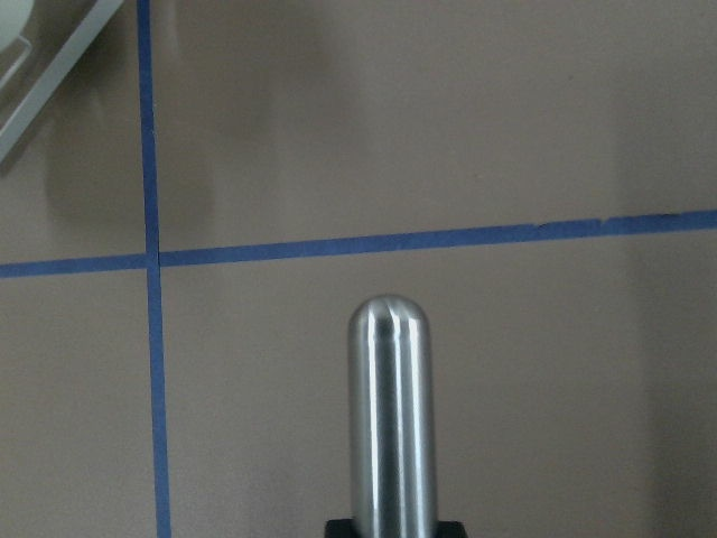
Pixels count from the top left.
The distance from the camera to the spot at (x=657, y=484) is 26.0 centimeters.
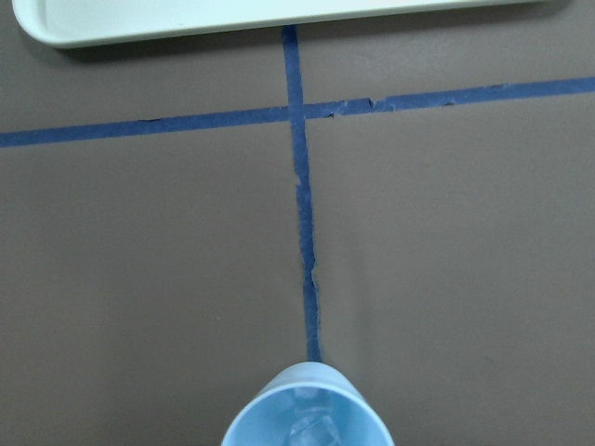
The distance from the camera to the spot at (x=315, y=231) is 27.2 centimeters.
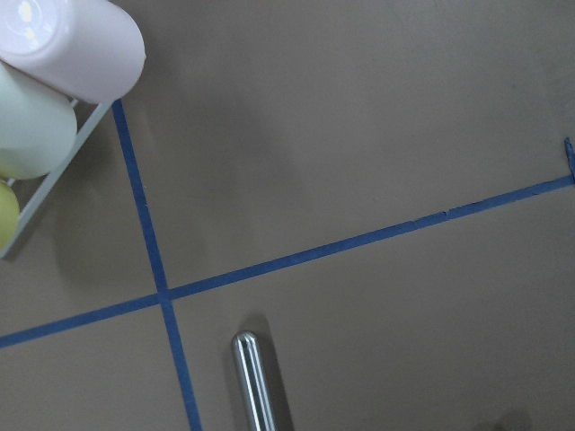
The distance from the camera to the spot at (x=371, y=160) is 39.1 centimeters.
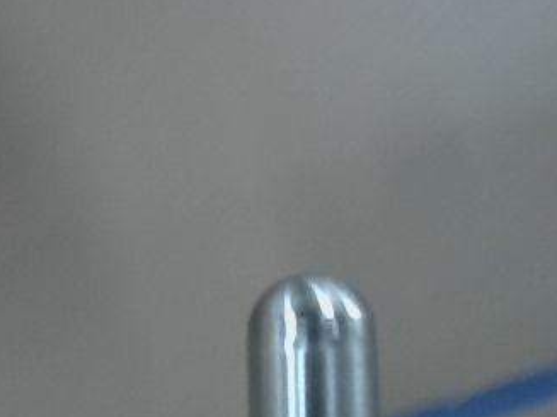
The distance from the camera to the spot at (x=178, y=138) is 26.0 centimeters.
